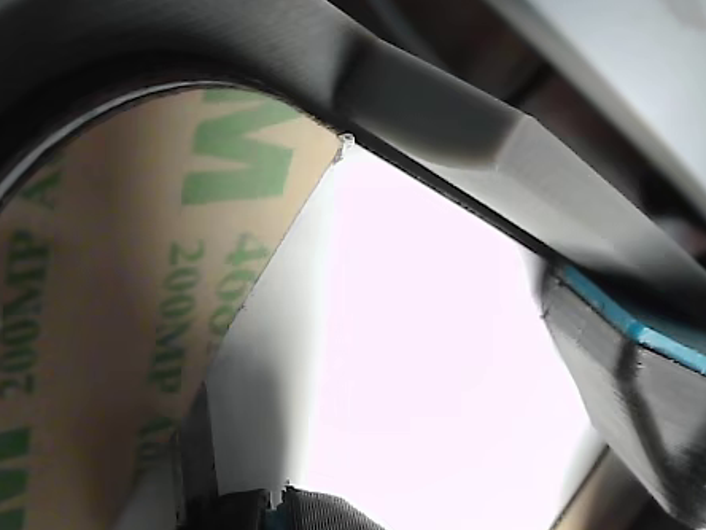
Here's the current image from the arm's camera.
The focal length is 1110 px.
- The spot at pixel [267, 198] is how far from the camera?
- 10.8 centimeters.
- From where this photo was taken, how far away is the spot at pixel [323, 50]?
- 11.3 centimeters.
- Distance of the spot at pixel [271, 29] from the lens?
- 10.7 centimeters.
